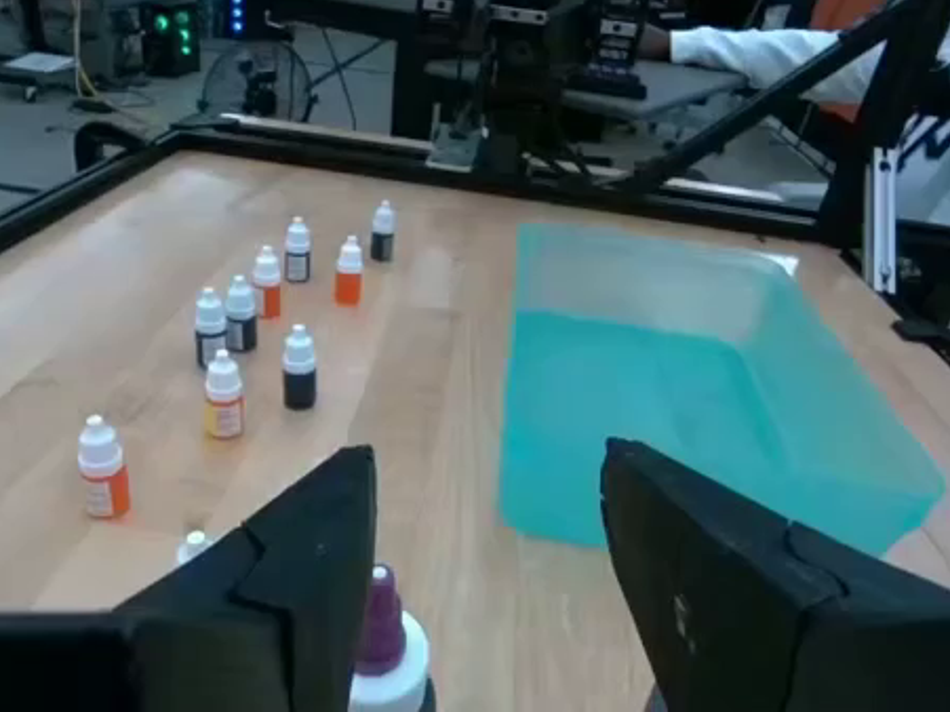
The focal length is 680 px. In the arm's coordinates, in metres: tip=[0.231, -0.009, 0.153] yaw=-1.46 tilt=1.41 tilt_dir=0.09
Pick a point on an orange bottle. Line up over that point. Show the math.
Orange bottle: at (104, 470)
Going straight down, the gripper lands: below the picture
Error right in the picture ≈ -0.133 m
Error up in the picture ≈ 0.145 m
Picture right, in the arm's axes = (cos(yaw), sin(yaw)) = (cos(-1.46), sin(-1.46)) = (0.111, -0.994)
Picture up, in the arm's axes = (-sin(yaw), cos(yaw)) = (0.994, 0.111)
Move = error right · picture right + error up · picture up = -0.133 · (0.111, -0.994) + 0.145 · (0.994, 0.111) = (0.129, 0.148) m
Target = tip + move = (0.231, -0.009) + (0.129, 0.148) = (0.360, 0.139) m
Length of the move = √(0.129² + 0.148²) = 0.196 m
Lined up before the move (within 0.02 m)? 0.196 ≥ 0.02, so no
